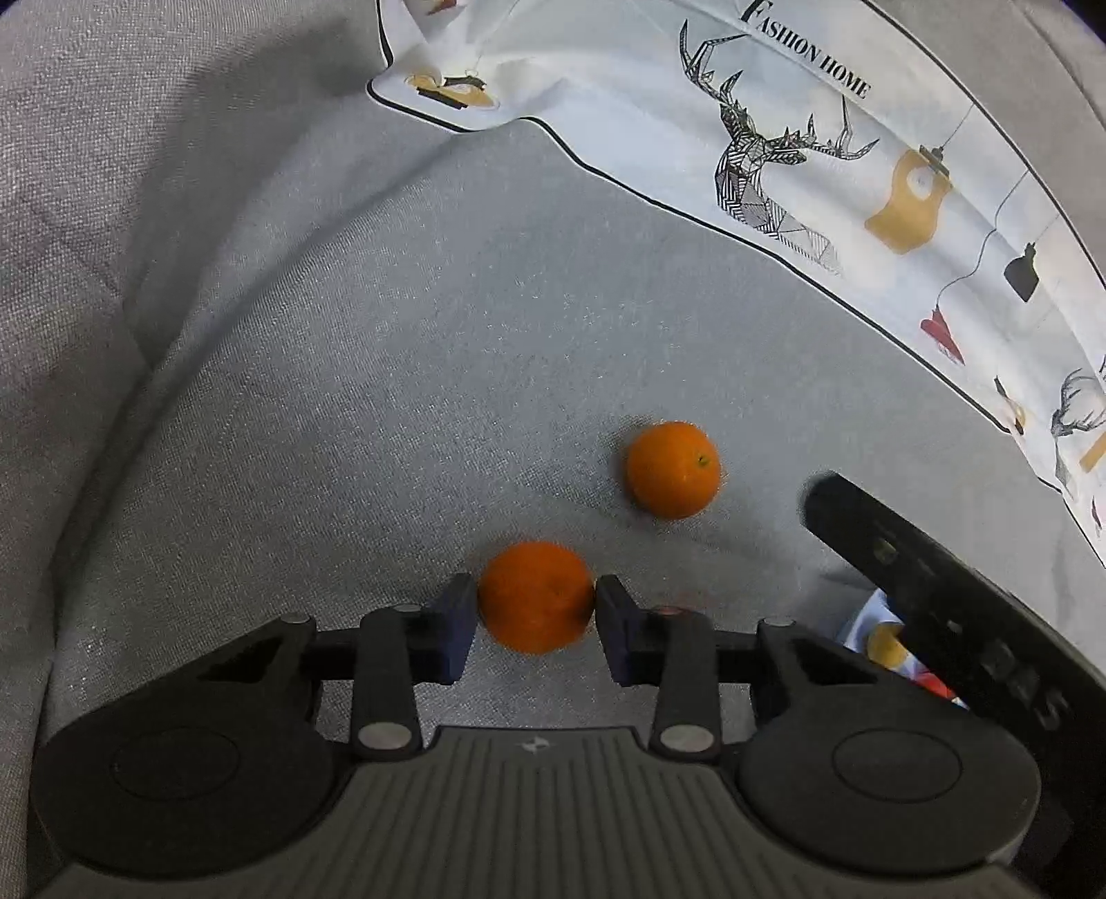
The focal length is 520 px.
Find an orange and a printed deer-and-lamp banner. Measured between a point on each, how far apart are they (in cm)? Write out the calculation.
Orange: pixel (536, 588), depth ≈ 14.2 cm
Printed deer-and-lamp banner: pixel (800, 129), depth ≈ 31.8 cm
Difference in the image plane ≈ 37.9 cm
Depth difference = 31.8 - 14.2 = 17.6 cm
Straight-line distance = sqrt(difference in the image plane^2 + depth difference^2) = sqrt(37.9^2 + 17.6^2) = 41.8 cm
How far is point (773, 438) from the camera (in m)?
0.256
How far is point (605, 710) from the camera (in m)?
0.180
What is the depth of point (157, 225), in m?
0.117
